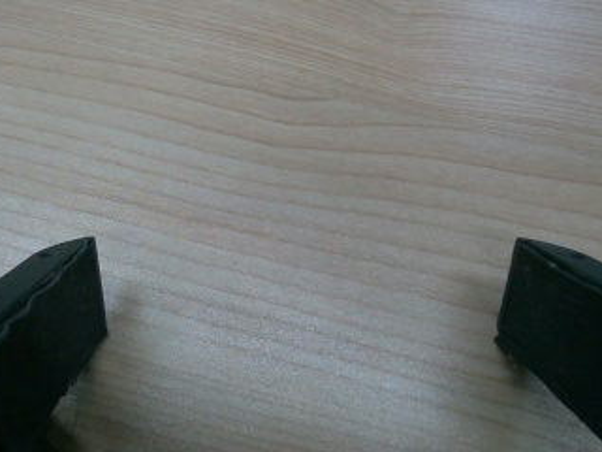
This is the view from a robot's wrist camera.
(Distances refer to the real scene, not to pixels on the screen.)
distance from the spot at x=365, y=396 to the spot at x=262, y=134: 7.5 cm
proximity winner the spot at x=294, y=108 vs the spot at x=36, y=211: the spot at x=36, y=211
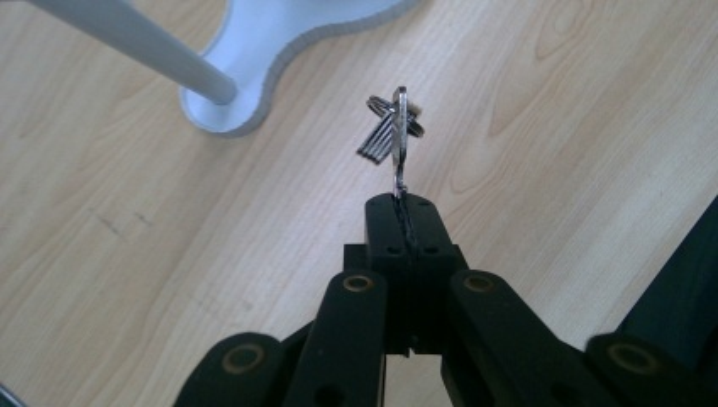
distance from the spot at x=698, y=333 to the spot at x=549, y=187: 13.1 cm
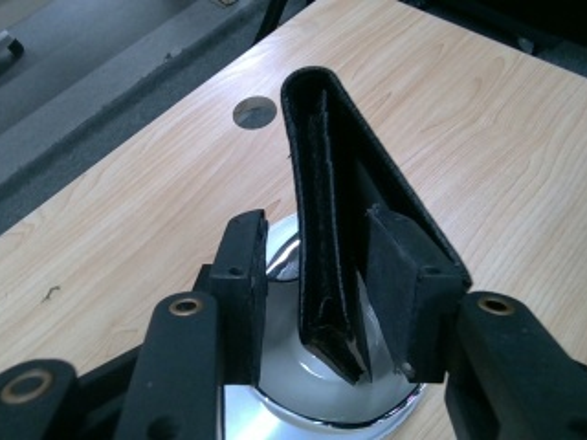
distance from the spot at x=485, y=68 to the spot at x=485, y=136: 9.7 cm
